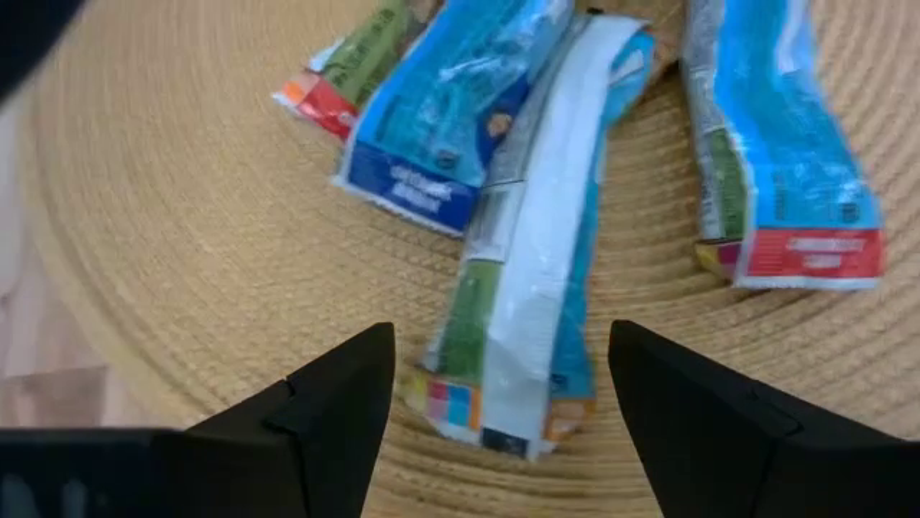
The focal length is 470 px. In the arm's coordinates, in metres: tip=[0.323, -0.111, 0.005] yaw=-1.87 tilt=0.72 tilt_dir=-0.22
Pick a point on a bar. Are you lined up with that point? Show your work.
Bar: pixel (525, 274)
Going straight down, the gripper lands at: (506, 345)
Offset right in the picture ≈ 0.005 m
Offset up in the picture ≈ 0.012 m
Picture right, in the arm's axes = (cos(yaw), sin(yaw)) = (cos(-1.87), sin(-1.87)) = (-0.295, -0.956)
Picture up, in the arm's axes = (-sin(yaw), cos(yaw)) = (0.956, -0.295)
Move = offset right × picture right + offset up × picture up = 0.005 × (-0.295, -0.956) + 0.012 × (0.956, -0.295) = (0.010, -0.008) m
Target = tip + move = (0.323, -0.111) + (0.010, -0.008) = (0.333, -0.119) m
Distance to move = √(0.010² + (-0.008)²) = 0.013 m
Lined up (within 0.02 m)? 0.013 < 0.02, so yes
